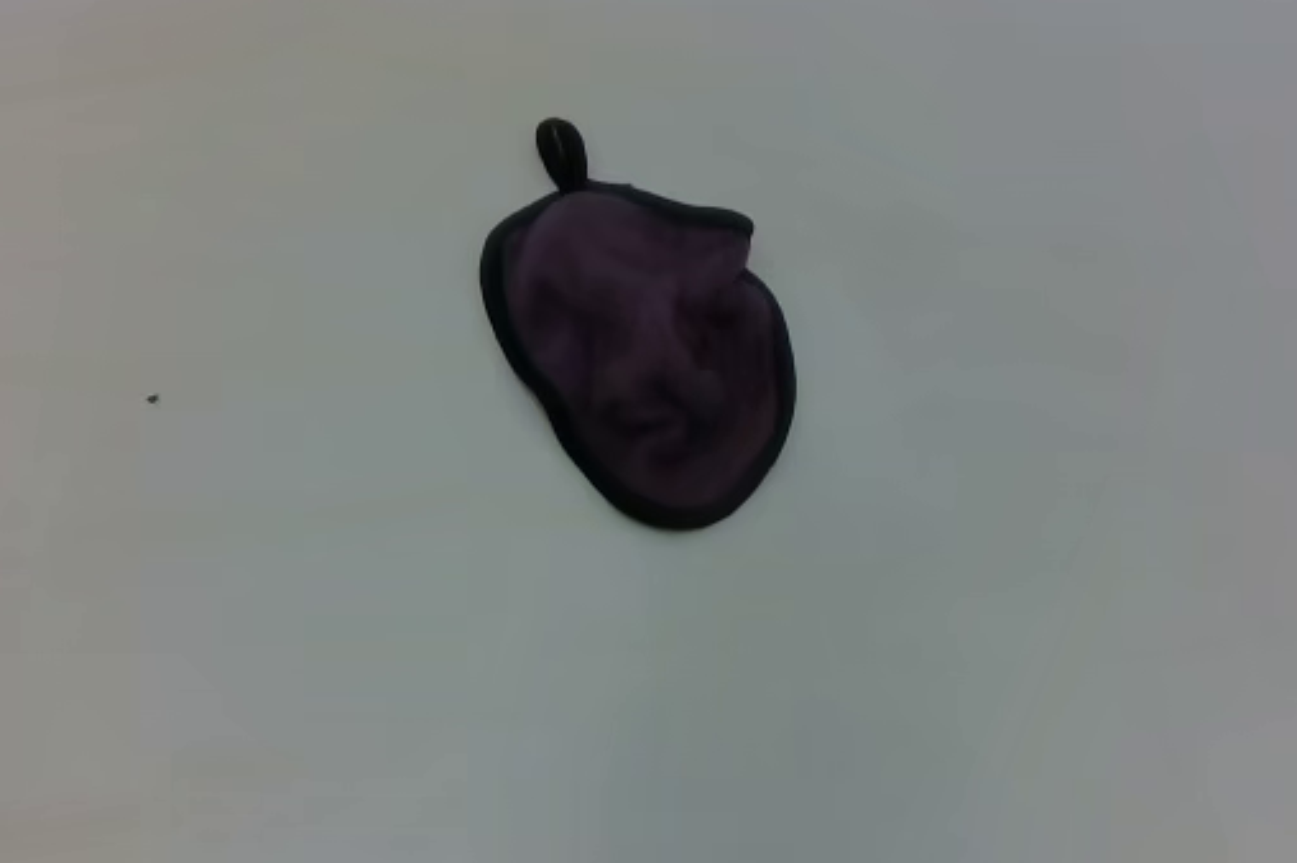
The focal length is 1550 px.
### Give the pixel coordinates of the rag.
(654,345)

